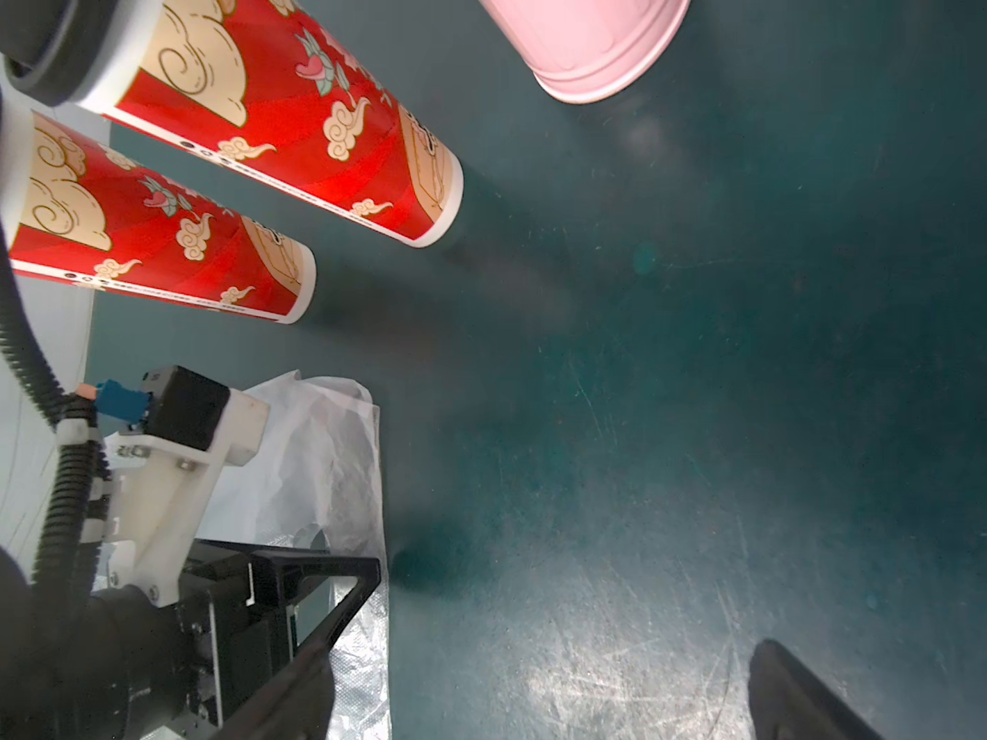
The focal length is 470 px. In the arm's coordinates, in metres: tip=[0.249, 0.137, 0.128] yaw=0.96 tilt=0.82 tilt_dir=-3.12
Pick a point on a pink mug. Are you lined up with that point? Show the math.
Pink mug: at (602, 51)
Spot straight below the gripper: (686, 582)
Offset right in the picture ≈ -0.020 m
Offset up in the picture ≈ 0.230 m
Picture right, in the arm's axes = (cos(yaw), sin(yaw)) = (cos(0.96), sin(0.96)) = (0.574, 0.819)
Picture up, in the arm's axes = (-sin(yaw), cos(yaw)) = (-0.819, 0.574)
Move = offset right * picture right + offset up * picture up = -0.020 * (0.574, 0.819) + 0.230 * (-0.819, 0.574) = (-0.200, 0.116) m
Target = tip + move = (0.249, 0.137) + (-0.200, 0.116) = (0.049, 0.253) m
Length of the move = sqrt((-0.200)^2 + 0.116^2) = 0.231 m
Lined up (within 0.02 m)? 0.231 >= 0.02, so no
